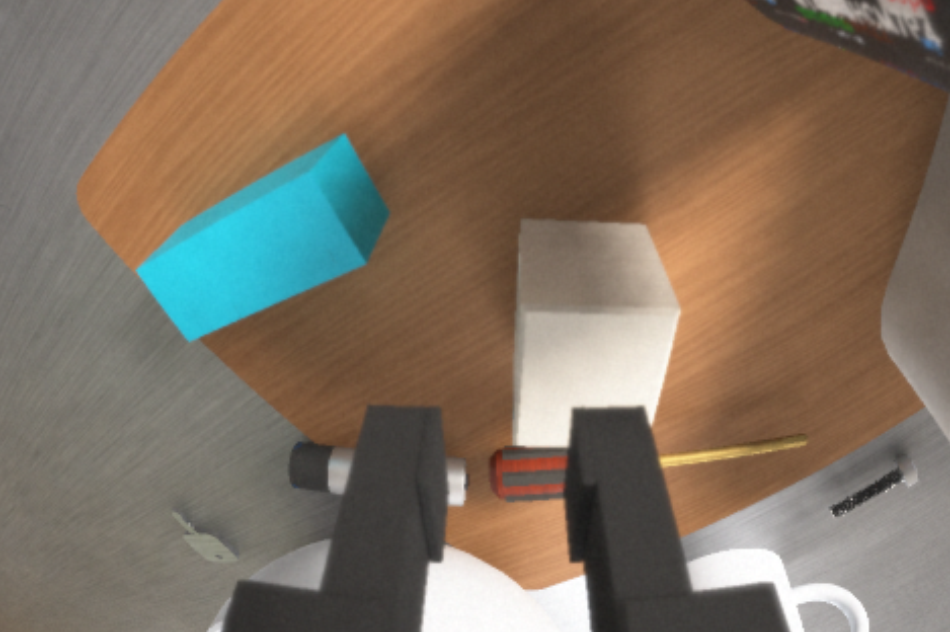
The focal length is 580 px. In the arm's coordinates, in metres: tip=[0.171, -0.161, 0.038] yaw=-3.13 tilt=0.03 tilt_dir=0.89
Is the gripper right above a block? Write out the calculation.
Block: at (586, 325)
Spot straight below the gripper: (511, 252)
Error right in the picture ≈ 0.016 m
Error up in the picture ≈ 0.007 m, ignoring height (the point only appears below the landing spot because of the viewpoint)
Picture right, in the arm's axes = (cos(yaw), sin(yaw)) = (cos(-3.13), sin(-3.13)) = (-1.000, -0.012)
Picture up, in the arm's axes = (-sin(yaw), cos(yaw)) = (0.012, -1.000)
Move = error right * picture right + error up * picture up = 0.016 * (-1.000, -0.012) + 0.007 * (0.012, -1.000) = (-0.016, -0.007) m
Goal = tip + move = (0.171, -0.161) + (-0.016, -0.007) = (0.155, -0.168) m
Length of the move = sqrt((-0.016)^2 + (-0.007)^2) = 0.017 m
Lined up (within 0.02 m)? 0.017 < 0.02, so yes
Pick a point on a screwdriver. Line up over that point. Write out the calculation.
Screwdriver: at (547, 466)
Spot straight below the gripper: (511, 252)
Error right in the picture ≈ 0.013 m
Error up in the picture ≈ -0.075 m
Picture right, in the arm's axes = (cos(yaw), sin(yaw)) = (cos(-3.13), sin(-3.13)) = (-1.000, -0.012)
Picture up, in the arm's axes = (-sin(yaw), cos(yaw)) = (0.012, -1.000)
Move = error right * picture right + error up * picture up = 0.013 * (-1.000, -0.012) + (-0.075) * (0.012, -1.000) = (-0.014, 0.075) m
Goal = tip + move = (0.171, -0.161) + (-0.014, 0.075) = (0.157, -0.086) m
Length of the move = sqrt((-0.014)^2 + 0.075^2) = 0.076 m
Lined up before moving (within 0.02 m)? 0.076 >= 0.02, so no
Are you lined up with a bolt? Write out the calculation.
Bolt: at (878, 485)
Spot straight below the gripper: (511, 252)
Error right in the picture ≈ 0.167 m
Error up in the picture ≈ -0.114 m
Picture right, in the arm's axes = (cos(yaw), sin(yaw)) = (cos(-3.13), sin(-3.13)) = (-1.000, -0.012)
Picture up, in the arm's axes = (-sin(yaw), cos(yaw)) = (0.012, -1.000)
Move = error right * picture right + error up * picture up = 0.167 * (-1.000, -0.012) + (-0.114) * (0.012, -1.000) = (-0.168, 0.112) m
Goal = tip + move = (0.171, -0.161) + (-0.168, 0.112) = (0.003, -0.049) m
Length of the move = sqrt((-0.168)^2 + 0.112^2) = 0.202 m
Lined up (within 0.02 m)? 0.202 >= 0.02, so no
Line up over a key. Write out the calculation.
Key: at (205, 539)
Spot straight below the gripper: (511, 252)
Error right in the picture ≈ -0.158 m
Error up in the picture ≈ -0.170 m
Picture right, in the arm's axes = (cos(yaw), sin(yaw)) = (cos(-3.13), sin(-3.13)) = (-1.000, -0.012)
Picture up, in the arm's axes = (-sin(yaw), cos(yaw)) = (0.012, -1.000)
Move = error right * picture right + error up * picture up = -0.158 * (-1.000, -0.012) + (-0.170) * (0.012, -1.000) = (0.156, 0.172) m
Goal = tip + move = (0.171, -0.161) + (0.156, 0.172) = (0.327, 0.011) m
Length of the move = sqrt(0.156^2 + 0.172^2) = 0.232 m
Lined up before moving (within 0.02 m)? 0.232 >= 0.02, so no
